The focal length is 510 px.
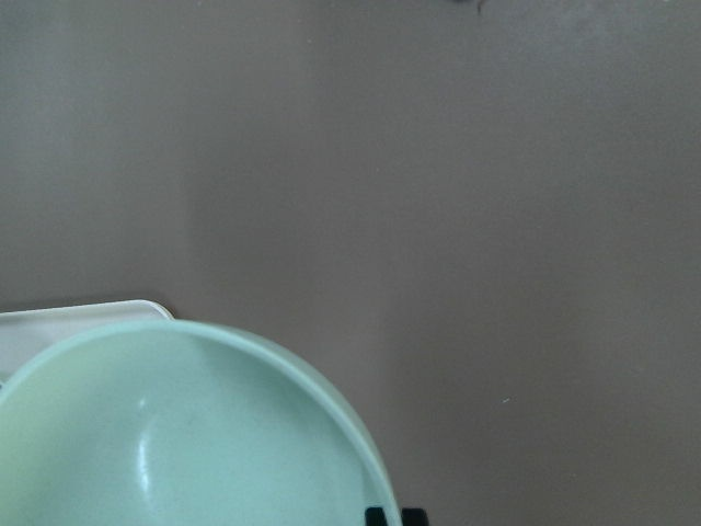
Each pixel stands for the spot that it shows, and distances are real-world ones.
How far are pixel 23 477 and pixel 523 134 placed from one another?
1.006 ft

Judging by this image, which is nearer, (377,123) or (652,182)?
(652,182)

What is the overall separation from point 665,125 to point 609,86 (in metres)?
0.039

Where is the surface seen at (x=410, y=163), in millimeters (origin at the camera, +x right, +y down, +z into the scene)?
(39, -65, 339)

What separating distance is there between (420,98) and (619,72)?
119 mm

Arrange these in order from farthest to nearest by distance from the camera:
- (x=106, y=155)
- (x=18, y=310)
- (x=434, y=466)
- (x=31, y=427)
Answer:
(x=18, y=310), (x=106, y=155), (x=434, y=466), (x=31, y=427)

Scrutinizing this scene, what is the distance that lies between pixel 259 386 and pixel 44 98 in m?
0.395

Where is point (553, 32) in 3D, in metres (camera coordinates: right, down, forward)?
(0.124, -0.140, 0.310)

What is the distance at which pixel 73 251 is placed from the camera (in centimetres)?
43.6

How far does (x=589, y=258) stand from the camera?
30.3 cm

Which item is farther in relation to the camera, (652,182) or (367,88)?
(367,88)

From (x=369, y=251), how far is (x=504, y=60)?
0.488ft

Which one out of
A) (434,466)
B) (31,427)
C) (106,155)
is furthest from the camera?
(106,155)

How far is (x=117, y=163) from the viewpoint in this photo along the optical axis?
0.421 meters

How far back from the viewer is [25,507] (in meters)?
0.186

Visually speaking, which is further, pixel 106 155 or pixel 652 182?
pixel 106 155

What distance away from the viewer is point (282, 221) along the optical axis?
1.214ft

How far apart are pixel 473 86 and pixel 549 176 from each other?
0.249ft

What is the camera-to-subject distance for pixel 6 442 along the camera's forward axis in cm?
18.4

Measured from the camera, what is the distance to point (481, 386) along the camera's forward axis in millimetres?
323

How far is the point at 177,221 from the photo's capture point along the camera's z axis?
1.315 ft

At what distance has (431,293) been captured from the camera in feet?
1.096

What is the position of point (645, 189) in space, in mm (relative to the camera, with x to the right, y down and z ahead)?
(170, -42, 293)
